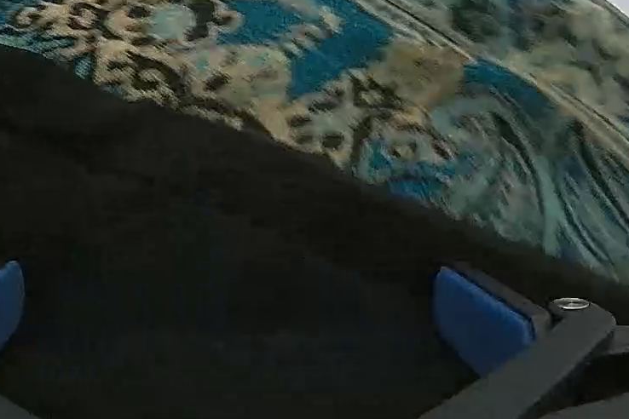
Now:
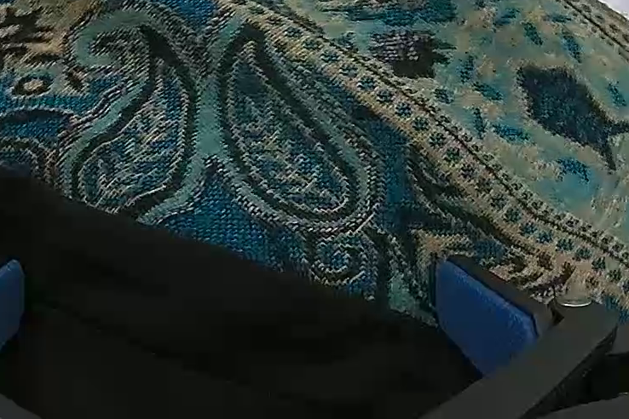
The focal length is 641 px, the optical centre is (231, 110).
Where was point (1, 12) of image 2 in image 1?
[363, 78]
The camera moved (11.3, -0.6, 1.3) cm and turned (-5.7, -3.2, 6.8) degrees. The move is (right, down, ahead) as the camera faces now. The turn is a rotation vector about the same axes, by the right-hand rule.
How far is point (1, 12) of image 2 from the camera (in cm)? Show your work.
Match in image 1: (363, 78)
Lens distortion: too large to triangulate
Depth ≈ 17.2 cm
